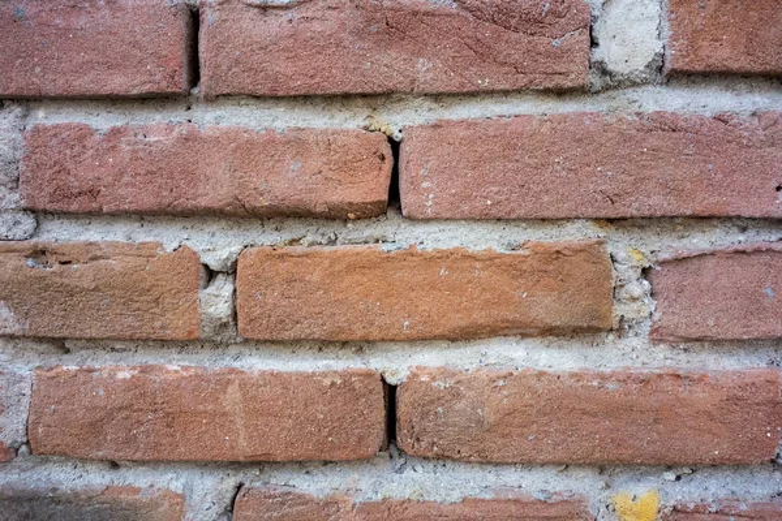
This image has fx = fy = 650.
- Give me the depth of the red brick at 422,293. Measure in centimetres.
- approximately 37.7 cm
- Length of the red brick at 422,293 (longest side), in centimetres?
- approximately 21.5 cm
